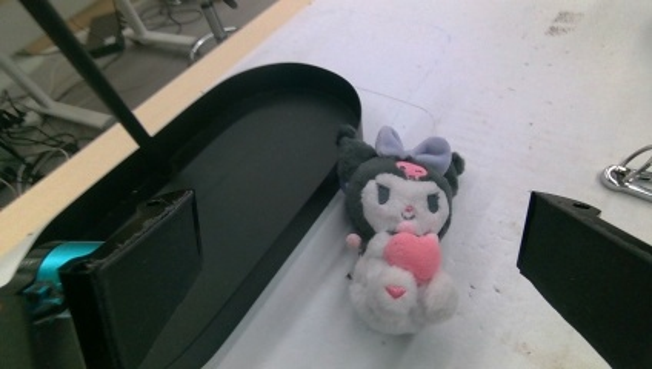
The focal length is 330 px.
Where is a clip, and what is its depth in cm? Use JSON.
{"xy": [626, 180], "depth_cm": 22.5}
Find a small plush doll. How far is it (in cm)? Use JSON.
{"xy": [399, 180], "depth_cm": 19.0}
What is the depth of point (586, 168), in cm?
24.0
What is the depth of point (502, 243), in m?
0.22
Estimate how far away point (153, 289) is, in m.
0.07
